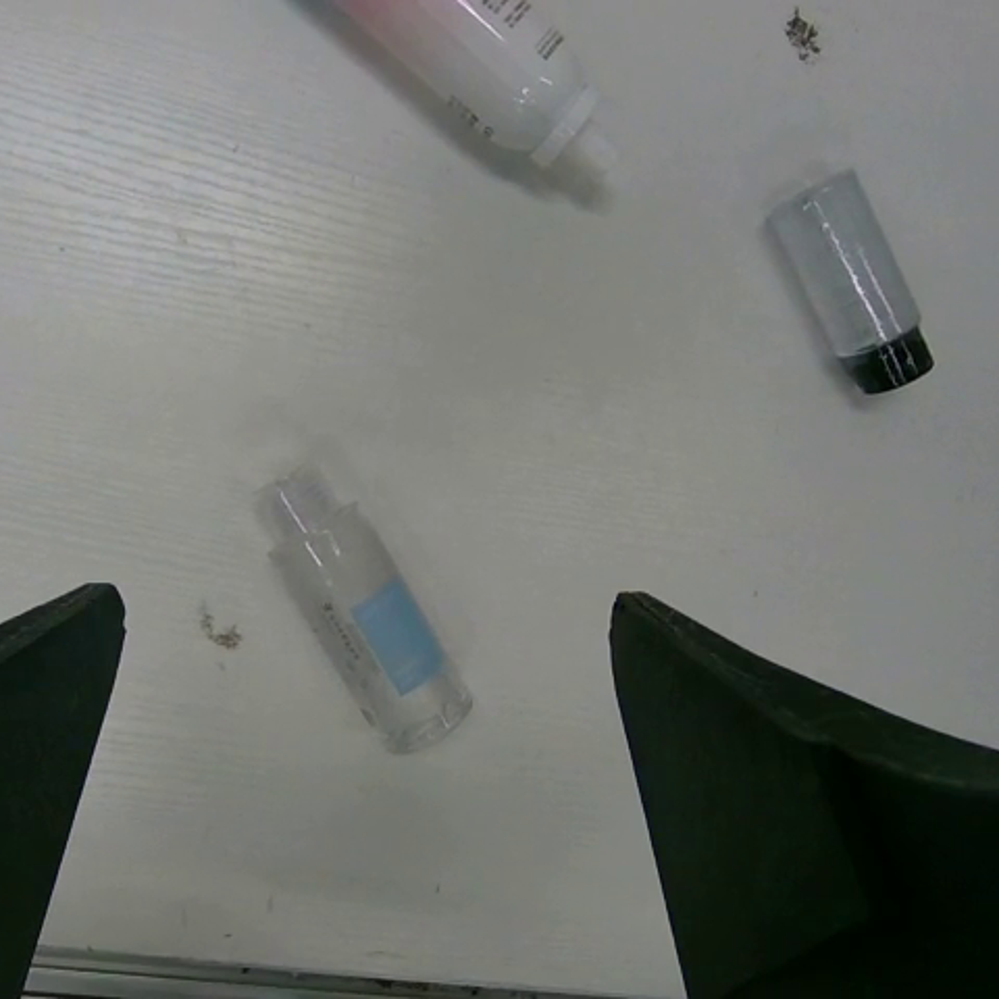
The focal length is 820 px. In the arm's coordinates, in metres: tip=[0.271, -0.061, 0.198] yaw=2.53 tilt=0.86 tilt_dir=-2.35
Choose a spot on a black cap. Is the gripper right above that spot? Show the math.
Black cap: at (891, 365)
Going straight down, the gripper lands at: (298, 542)
Gap right in the picture ~ 0.247 m
Gap up in the picture ~ 0.071 m
Picture right, in the arm's axes = (cos(yaw), sin(yaw)) = (cos(2.53), sin(2.53)) = (-0.819, 0.574)
Picture up, in the arm's axes = (-sin(yaw), cos(yaw)) = (-0.574, -0.819)
Move = gap right * picture right + gap up * picture up = 0.247 * (-0.819, 0.574) + 0.071 * (-0.574, -0.819) = (-0.243, 0.084) m
Target = tip + move = (0.271, -0.061) + (-0.243, 0.084) = (0.028, 0.023) m
Distance to move = sqrt((-0.243)**2 + 0.084**2) = 0.257 m
Lined up (within 0.02 m)? 0.257 >= 0.02, so no
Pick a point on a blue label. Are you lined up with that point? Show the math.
Blue label: at (396, 633)
Going straight down, the gripper lands at: (298, 542)
Gap right in the picture ~ 0.036 m
Gap up in the picture ~ -0.034 m
Picture right, in the arm's axes = (cos(yaw), sin(yaw)) = (cos(2.53), sin(2.53)) = (-0.819, 0.574)
Picture up, in the arm's axes = (-sin(yaw), cos(yaw)) = (-0.574, -0.819)
Move = gap right * picture right + gap up * picture up = 0.036 * (-0.819, 0.574) + (-0.034) * (-0.574, -0.819) = (-0.010, 0.049) m
Target = tip + move = (0.271, -0.061) + (-0.010, 0.049) = (0.261, -0.012) m
Distance to move = sqrt((-0.010)**2 + 0.049**2) = 0.050 m
Lined up (within 0.02 m)? 0.050 >= 0.02, so no
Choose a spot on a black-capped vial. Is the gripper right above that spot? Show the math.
Black-capped vial: at (831, 238)
Going straight down, the gripper lands at: (298, 542)
Gap right in the picture ~ 0.217 m
Gap up in the picture ~ 0.121 m
Picture right, in the arm's axes = (cos(yaw), sin(yaw)) = (cos(2.53), sin(2.53)) = (-0.819, 0.574)
Picture up, in the arm's axes = (-sin(yaw), cos(yaw)) = (-0.574, -0.819)
Move = gap right * picture right + gap up * picture up = 0.217 * (-0.819, 0.574) + 0.121 * (-0.574, -0.819) = (-0.247, 0.025) m
Target = tip + move = (0.271, -0.061) + (-0.247, 0.025) = (0.024, -0.036) m
Distance to move = sqrt((-0.247)**2 + 0.025**2) = 0.248 m
Lined up (within 0.02 m)? 0.248 >= 0.02, so no
